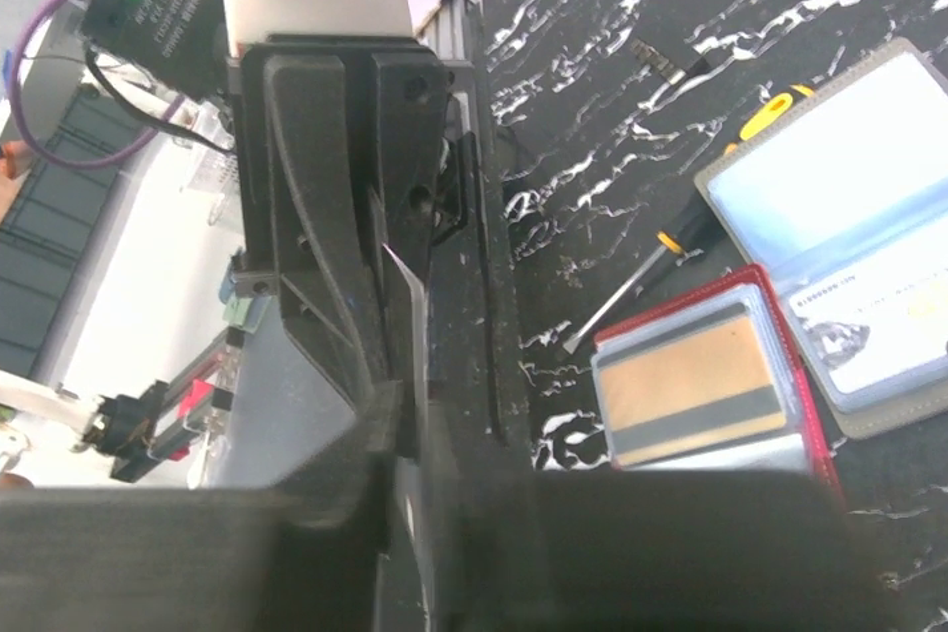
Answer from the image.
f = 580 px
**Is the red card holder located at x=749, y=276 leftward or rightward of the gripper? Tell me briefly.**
Confirmed: right.

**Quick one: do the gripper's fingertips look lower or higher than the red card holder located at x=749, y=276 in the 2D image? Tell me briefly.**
The gripper's fingertips are lower in the 2D image.

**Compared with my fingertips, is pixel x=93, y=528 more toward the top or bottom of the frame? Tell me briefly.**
Pixel x=93, y=528 is closer to the bottom edge than the fingertips.

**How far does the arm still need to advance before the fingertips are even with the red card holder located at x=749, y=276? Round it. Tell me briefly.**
Roughly 12 centimetres ahead of the tips.

